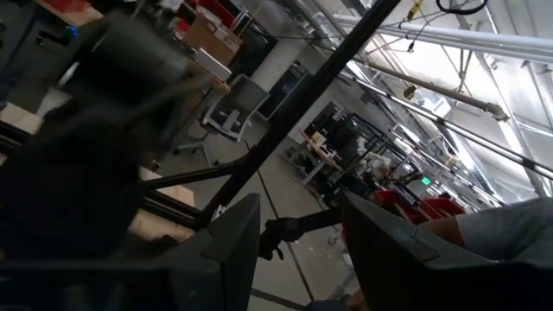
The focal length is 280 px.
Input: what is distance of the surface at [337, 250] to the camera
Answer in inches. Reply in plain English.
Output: The surface at [337, 250] lies at roughly 162.3 in from the camera.
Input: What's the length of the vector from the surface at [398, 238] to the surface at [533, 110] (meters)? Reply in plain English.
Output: Between the surface at [398, 238] and the surface at [533, 110], the distance is 4.632 m.
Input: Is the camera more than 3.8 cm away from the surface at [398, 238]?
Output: Yep.
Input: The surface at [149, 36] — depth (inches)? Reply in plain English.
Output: From the lens, the surface at [149, 36] is about 7.6 in away.
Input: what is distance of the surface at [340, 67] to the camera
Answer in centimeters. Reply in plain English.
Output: The distance between the lens and the surface at [340, 67] is 65.0 cm.
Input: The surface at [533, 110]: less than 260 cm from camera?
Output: Nope.
